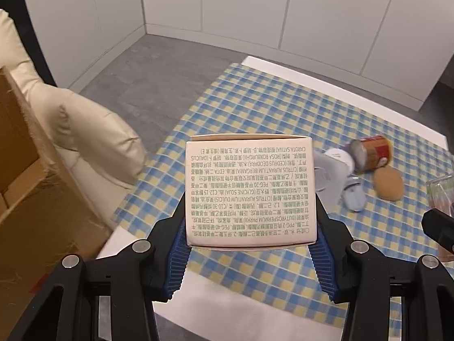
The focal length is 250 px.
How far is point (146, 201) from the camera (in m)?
0.325
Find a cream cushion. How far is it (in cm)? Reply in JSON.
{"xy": [96, 129], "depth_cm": 32.8}
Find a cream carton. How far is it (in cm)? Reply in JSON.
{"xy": [251, 190], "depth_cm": 8.9}
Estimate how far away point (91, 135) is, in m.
0.334
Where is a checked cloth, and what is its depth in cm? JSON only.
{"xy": [291, 113], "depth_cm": 46.4}
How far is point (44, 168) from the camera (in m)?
0.156
